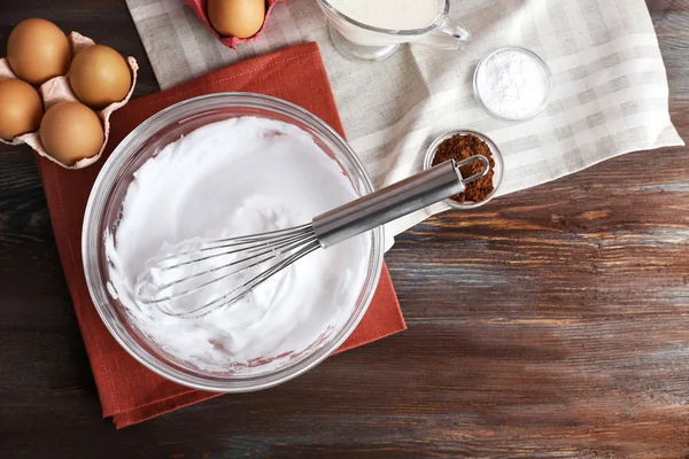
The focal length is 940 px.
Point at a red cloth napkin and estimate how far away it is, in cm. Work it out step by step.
Pixel: (69, 216)
Edge pixels: (103, 415), (293, 47)
Apparent size = √((293 − 103)² + (415 − 47)²) = 414 px
True size ≈ 30.3 cm
Distance from the camera = focal length × true size ÷ apparent size = 940 × 30.3 ÷ 414 = 68.8 cm
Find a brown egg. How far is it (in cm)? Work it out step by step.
Pixel: (38, 51)
Edge pixels: (18, 23), (55, 76)
Apparent size = √((55 − 18)² + (76 − 23)²) = 65 px
True size ≈ 4.5 cm
Distance from the camera = focal length × true size ÷ apparent size = 940 × 4.5 ÷ 65 = 65.1 cm
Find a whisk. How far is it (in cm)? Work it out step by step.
Pixel: (287, 244)
Edge pixels: (139, 300), (487, 165)
Apparent size = √((487 − 139)² + (300 − 165)²) = 373 px
True size ≈ 25.0 cm
Distance from the camera = focal length × true size ÷ apparent size = 940 × 25.0 ÷ 373 = 63.0 cm
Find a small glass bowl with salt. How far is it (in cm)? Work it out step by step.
Pixel: (512, 84)
Edge pixels: (474, 72), (549, 95)
Apparent size = √((549 − 474)² + (95 − 72)²) = 78 px
True size ≈ 6.1 cm
Distance from the camera = focal length × true size ÷ apparent size = 940 × 6.1 ÷ 78 = 73.5 cm
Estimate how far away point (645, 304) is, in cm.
74.7
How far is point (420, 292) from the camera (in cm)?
72.9
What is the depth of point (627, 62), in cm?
73.9
